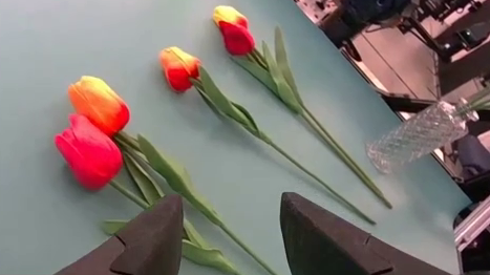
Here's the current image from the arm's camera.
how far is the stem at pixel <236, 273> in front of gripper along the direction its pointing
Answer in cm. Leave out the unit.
11.2
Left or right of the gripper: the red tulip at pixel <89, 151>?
left
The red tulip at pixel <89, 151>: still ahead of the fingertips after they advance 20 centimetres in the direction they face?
no
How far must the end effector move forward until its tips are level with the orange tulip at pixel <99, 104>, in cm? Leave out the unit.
12.5
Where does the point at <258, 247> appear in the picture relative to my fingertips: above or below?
below
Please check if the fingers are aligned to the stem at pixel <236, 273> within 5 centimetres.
no
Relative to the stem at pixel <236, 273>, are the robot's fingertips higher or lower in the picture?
higher
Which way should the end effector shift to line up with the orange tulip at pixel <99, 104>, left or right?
left
